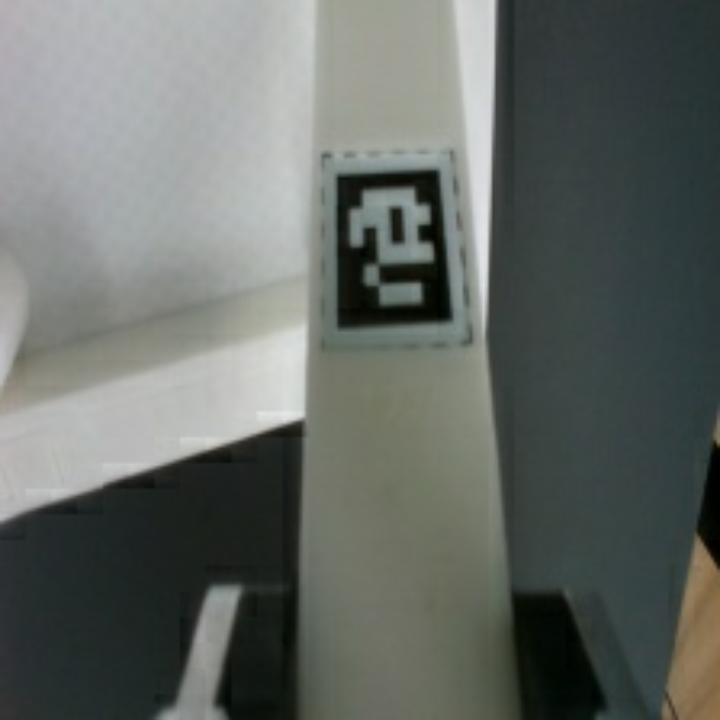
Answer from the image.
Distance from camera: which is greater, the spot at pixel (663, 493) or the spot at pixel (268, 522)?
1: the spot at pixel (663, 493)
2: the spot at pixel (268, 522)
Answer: 1
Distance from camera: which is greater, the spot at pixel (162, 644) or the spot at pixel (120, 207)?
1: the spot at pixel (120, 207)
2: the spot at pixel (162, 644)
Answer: 2
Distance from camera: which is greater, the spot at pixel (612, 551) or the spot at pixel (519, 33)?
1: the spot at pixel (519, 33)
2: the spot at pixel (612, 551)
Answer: 2
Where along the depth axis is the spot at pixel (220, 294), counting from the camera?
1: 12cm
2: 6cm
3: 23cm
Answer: 3
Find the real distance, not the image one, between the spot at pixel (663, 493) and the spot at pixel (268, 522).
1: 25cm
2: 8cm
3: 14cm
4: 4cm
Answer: 1
